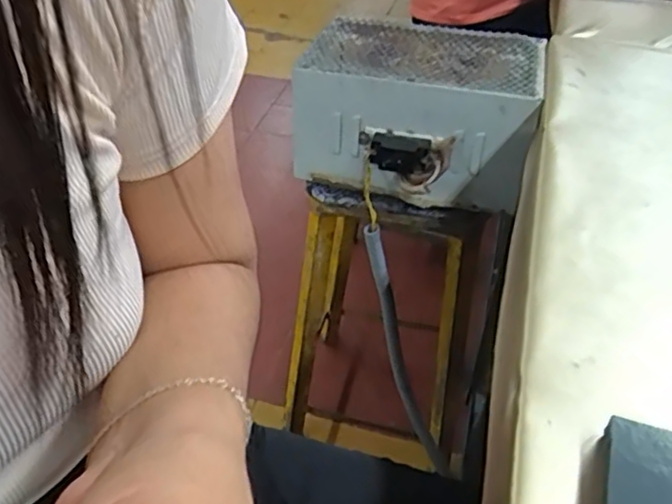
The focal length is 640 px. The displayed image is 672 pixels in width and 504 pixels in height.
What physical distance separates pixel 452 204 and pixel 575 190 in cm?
25.2

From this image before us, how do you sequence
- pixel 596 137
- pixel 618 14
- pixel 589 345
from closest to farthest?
pixel 589 345 → pixel 596 137 → pixel 618 14

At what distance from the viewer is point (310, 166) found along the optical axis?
0.86 metres

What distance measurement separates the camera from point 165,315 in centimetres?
29.0

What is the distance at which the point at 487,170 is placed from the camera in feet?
2.61

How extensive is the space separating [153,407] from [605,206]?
48.5cm

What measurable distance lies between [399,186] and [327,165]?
10.2cm

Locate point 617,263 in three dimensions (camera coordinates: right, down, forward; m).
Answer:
(0.223, 0.009, 0.515)

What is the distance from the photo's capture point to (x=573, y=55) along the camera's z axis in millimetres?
798

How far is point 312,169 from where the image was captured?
858 millimetres

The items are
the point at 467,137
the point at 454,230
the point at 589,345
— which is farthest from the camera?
the point at 454,230

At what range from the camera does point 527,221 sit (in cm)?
58.4

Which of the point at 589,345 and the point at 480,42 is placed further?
the point at 480,42

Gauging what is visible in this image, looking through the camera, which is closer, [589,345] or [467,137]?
[589,345]

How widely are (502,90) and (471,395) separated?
2.268 feet

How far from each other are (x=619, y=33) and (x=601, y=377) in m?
0.68

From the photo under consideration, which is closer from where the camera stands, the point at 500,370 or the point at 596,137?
the point at 500,370

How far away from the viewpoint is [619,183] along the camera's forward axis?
1.959ft

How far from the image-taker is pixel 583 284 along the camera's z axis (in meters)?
0.49

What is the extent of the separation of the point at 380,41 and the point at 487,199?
0.862ft

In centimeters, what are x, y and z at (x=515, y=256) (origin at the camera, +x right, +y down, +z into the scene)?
(15.8, 0.3, 56.7)

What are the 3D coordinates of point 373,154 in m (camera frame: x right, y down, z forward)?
(0.047, -0.123, 0.804)

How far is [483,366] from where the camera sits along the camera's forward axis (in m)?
1.20
